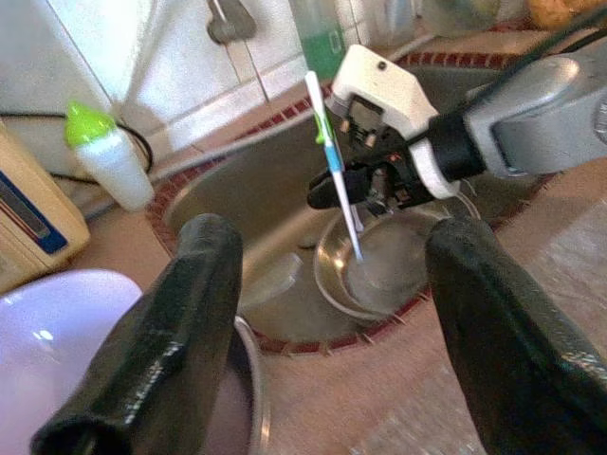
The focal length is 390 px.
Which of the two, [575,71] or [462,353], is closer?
[462,353]

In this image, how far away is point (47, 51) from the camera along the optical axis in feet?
1.31

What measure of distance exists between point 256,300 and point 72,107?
27.2cm

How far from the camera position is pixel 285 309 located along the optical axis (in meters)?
0.43

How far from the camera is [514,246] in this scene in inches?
8.47

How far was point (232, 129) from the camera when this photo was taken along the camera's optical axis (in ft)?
1.65

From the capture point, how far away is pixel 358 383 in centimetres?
18.3

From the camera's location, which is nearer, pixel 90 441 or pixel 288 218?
pixel 90 441

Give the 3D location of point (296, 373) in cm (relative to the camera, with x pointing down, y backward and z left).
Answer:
(7.5, -19.9, 0.5)

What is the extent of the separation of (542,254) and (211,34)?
1.500 ft

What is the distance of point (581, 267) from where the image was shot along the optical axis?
19.2cm

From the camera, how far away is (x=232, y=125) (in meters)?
0.52

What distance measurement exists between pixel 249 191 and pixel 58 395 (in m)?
0.32

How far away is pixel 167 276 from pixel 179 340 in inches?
0.66

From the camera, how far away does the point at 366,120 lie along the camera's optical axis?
25.6cm

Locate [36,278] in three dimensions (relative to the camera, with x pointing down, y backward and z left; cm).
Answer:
(4.1, -32.2, 22.8)

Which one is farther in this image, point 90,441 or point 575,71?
point 575,71

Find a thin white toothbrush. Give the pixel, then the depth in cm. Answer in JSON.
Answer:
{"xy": [334, 162], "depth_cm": 24.4}

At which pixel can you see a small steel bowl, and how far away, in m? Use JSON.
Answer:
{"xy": [379, 271], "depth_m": 0.379}
